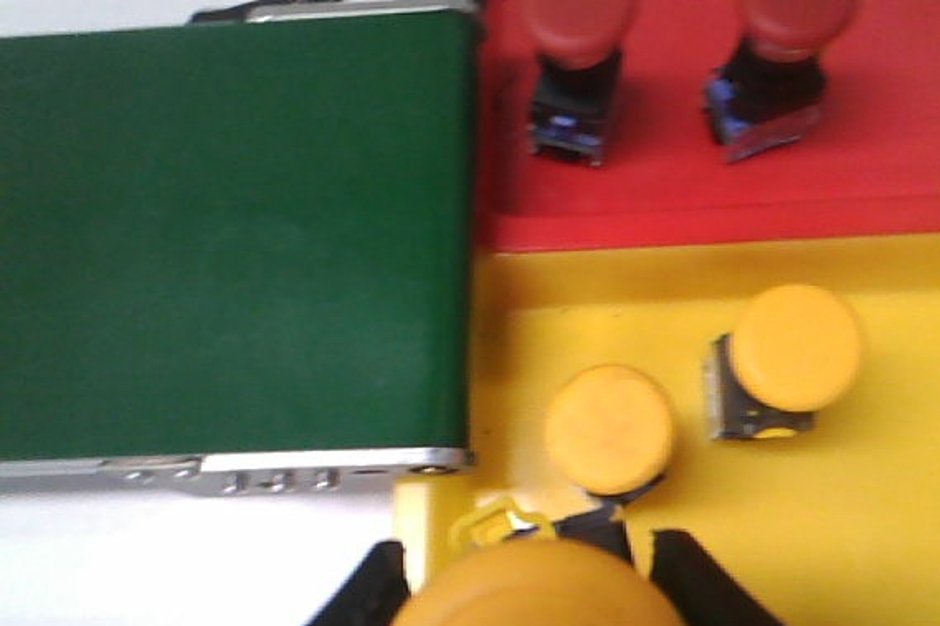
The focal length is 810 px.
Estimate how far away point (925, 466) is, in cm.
30.0
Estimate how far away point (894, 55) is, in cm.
33.9
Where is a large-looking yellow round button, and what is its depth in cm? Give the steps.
Location: (798, 334)
Edge pixels: (731, 347), (863, 347)
Apparent size = 863 - 731 = 132 px
Real size ≈ 3.6 cm
Depth = focal length * real size / apparent size = 810 * 3.6 / 132 = 22.1 cm
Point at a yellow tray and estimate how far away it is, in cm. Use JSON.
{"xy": [894, 529], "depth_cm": 29.5}
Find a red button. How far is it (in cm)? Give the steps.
Location: (574, 32)
Edge pixels: (531, 34), (623, 34)
Apparent size = 623 - 531 = 92 px
Real size ≈ 3.0 cm
Depth = focal length * real size / apparent size = 810 * 3.0 / 92 = 26.4 cm
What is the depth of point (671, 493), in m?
0.301
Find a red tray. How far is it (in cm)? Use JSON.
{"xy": [934, 139], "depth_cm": 32.8}
